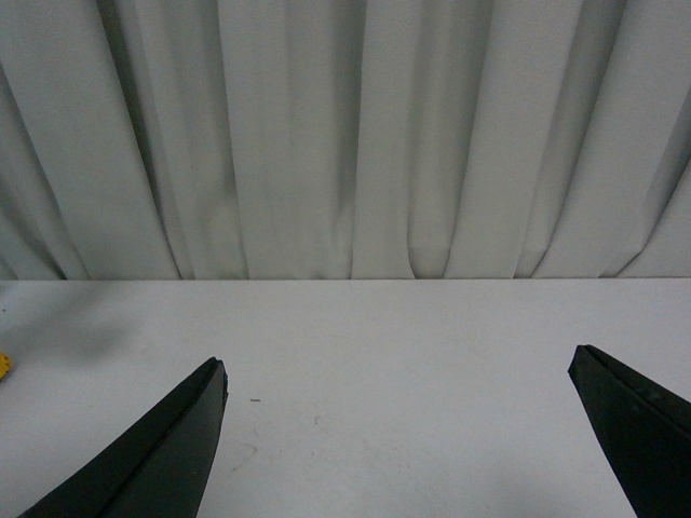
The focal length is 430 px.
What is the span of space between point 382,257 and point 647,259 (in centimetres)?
33.9

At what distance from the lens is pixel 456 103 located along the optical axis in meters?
0.434

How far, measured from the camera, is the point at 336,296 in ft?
1.750

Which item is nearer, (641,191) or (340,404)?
(340,404)

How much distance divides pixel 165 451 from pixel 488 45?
0.421 m

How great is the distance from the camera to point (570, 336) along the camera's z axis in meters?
0.463

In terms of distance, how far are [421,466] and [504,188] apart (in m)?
0.300

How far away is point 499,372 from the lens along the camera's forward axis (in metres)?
0.419

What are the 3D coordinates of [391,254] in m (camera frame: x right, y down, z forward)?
(0.056, -0.012, 0.531)

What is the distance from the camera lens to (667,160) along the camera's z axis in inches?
18.40

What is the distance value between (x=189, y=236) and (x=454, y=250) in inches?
12.65

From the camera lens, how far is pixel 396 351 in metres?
0.448

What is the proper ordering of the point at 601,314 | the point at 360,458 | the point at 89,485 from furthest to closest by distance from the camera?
the point at 601,314 → the point at 360,458 → the point at 89,485

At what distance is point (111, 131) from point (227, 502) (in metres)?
0.366

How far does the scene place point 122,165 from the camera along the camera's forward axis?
45.8 centimetres

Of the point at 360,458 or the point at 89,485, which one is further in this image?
the point at 360,458

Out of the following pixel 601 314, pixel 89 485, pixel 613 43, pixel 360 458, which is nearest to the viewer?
pixel 89 485

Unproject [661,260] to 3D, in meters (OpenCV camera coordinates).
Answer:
(0.403, -0.005, 0.543)

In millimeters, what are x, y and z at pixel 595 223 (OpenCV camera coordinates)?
(292, -47, 500)

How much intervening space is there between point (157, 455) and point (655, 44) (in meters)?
0.500

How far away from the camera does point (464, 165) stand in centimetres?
47.1

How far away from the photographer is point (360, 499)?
0.307 m

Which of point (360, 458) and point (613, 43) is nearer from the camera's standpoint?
point (360, 458)
